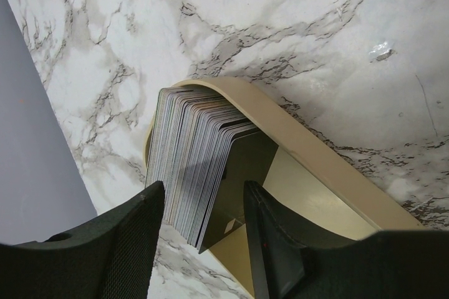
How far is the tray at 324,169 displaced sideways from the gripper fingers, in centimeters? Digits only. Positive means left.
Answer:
-5.8
